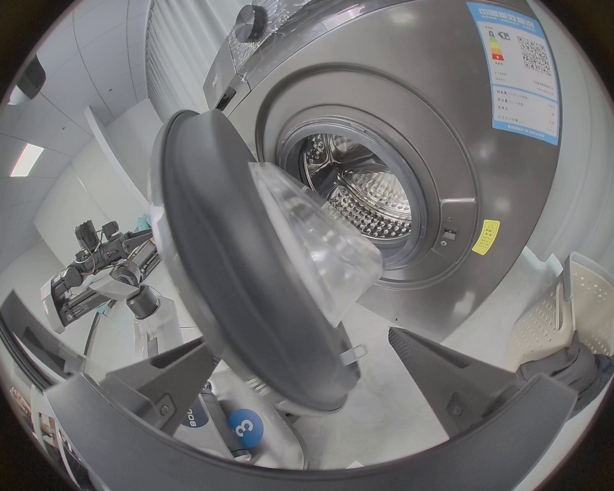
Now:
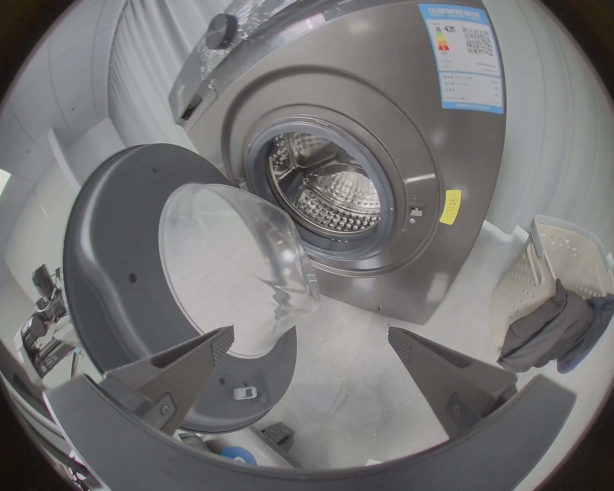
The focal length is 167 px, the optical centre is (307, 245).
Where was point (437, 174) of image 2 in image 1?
[478, 199]
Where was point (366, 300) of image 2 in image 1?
[384, 308]
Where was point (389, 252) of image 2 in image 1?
[415, 268]
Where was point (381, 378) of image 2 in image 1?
[383, 387]
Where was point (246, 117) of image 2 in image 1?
[280, 113]
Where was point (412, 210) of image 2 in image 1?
[445, 232]
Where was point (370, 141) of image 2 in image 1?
[408, 152]
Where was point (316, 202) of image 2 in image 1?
[349, 200]
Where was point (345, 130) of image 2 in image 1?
[383, 137]
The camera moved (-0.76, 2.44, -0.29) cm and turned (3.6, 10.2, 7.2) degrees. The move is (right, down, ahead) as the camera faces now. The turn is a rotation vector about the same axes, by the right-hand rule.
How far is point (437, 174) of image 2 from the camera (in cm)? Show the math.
Match in image 1: (478, 199)
Lens distortion: too large to triangulate
Depth ≈ 15.4 cm
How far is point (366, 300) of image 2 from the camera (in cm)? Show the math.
Match in image 1: (384, 308)
Lens distortion: too large to triangulate
Depth ≈ 49.0 cm
